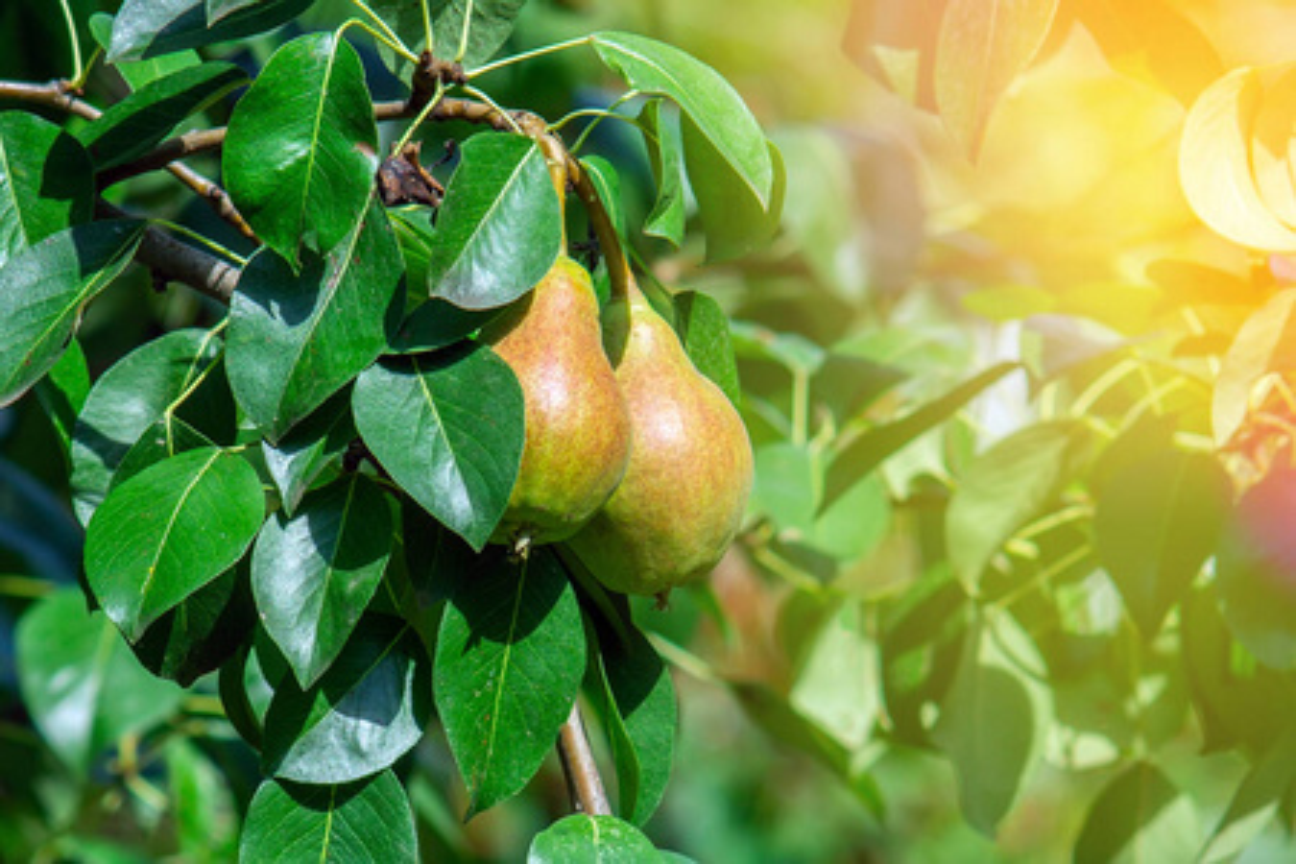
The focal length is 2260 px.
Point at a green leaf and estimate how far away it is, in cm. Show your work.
Location: (508, 669)
Edge pixels: (488, 807), (537, 548)
Apparent size = sqrt((537 - 488)^2 + (807 - 548)^2) = 264 px
Physical size ≈ 7.8 cm
Depth = focal length * physical size / apparent size = 2260 * 7.8 / 264 = 66.8 cm
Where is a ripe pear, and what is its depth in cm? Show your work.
Location: (666, 465)
Edge pixels: (632, 283), (666, 591)
Apparent size = sqrt((666 - 632)^2 + (591 - 283)^2) = 310 px
Physical size ≈ 9.3 cm
Depth = focal length * physical size / apparent size = 2260 * 9.3 / 310 = 67.8 cm
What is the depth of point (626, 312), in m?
0.70
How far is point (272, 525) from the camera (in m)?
0.66
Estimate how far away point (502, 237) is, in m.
0.65
